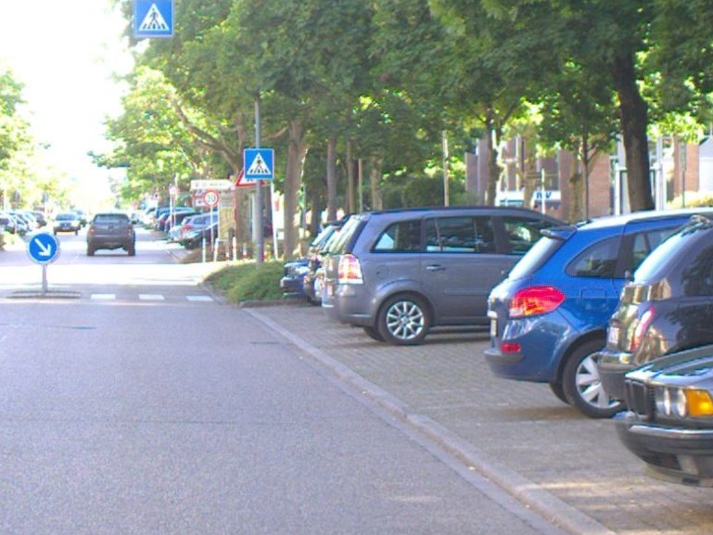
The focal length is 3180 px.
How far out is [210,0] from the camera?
77647 millimetres

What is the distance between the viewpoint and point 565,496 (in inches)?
696

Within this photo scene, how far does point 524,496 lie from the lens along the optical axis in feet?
60.4

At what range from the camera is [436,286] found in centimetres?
3763

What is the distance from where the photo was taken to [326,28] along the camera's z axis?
5279cm

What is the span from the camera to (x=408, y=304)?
123 feet
